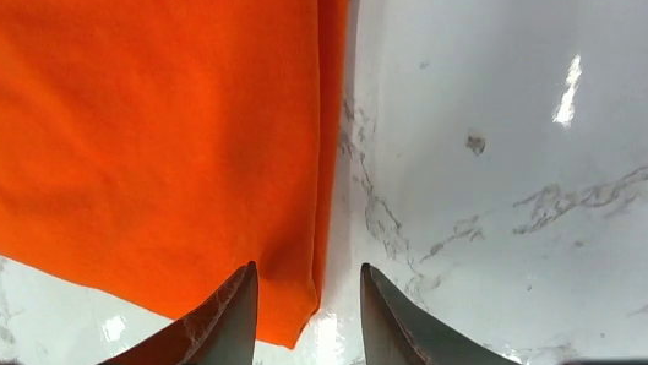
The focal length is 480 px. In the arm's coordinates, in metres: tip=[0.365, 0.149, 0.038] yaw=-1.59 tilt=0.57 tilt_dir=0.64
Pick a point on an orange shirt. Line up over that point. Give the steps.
Orange shirt: pixel (135, 75)
Where the gripper would land: (327, 250)
Offset right in the image ≈ -0.065 m
Offset up in the image ≈ 0.057 m
Image right, in the arm's axes = (cos(yaw), sin(yaw)) = (cos(-1.59), sin(-1.59)) = (-0.019, -1.000)
Image up, in the arm's axes = (-sin(yaw), cos(yaw)) = (1.000, -0.019)
Move = offset right × image right + offset up × image up = -0.065 × (-0.019, -1.000) + 0.057 × (1.000, -0.019) = (0.058, 0.064) m
New position = tip + move = (0.365, 0.149) + (0.058, 0.064) = (0.423, 0.213) m
Length of the move = √(0.058² + 0.064²) = 0.086 m
Lined up already (within 0.02 m)? 0.086 ≥ 0.02, so no
